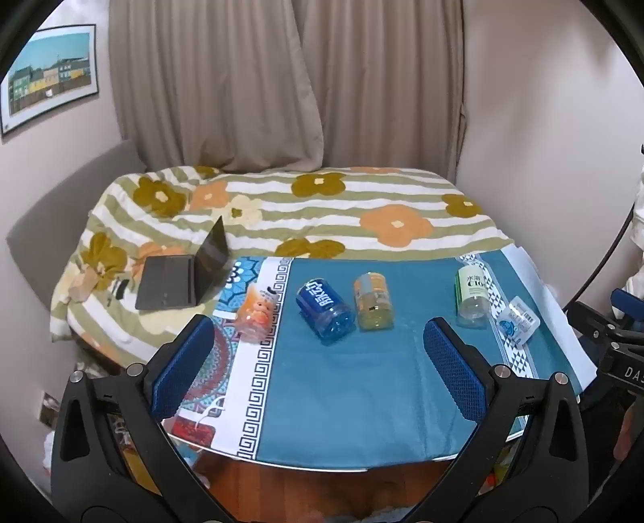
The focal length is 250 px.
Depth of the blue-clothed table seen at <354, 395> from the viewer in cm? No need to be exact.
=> 31 centimetres
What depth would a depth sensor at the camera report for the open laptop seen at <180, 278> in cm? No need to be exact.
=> 77 centimetres
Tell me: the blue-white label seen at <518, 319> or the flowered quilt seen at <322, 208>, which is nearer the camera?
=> The blue-white label
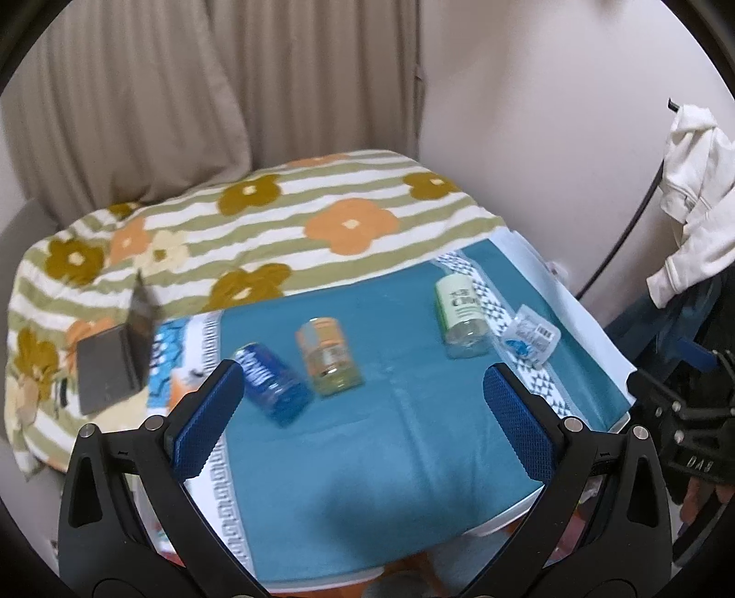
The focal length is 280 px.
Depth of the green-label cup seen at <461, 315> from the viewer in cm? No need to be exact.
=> 35 centimetres
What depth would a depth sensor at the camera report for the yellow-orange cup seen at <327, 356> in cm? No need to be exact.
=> 31 centimetres
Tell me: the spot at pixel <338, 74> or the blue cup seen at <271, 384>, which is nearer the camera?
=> The blue cup seen at <271, 384>
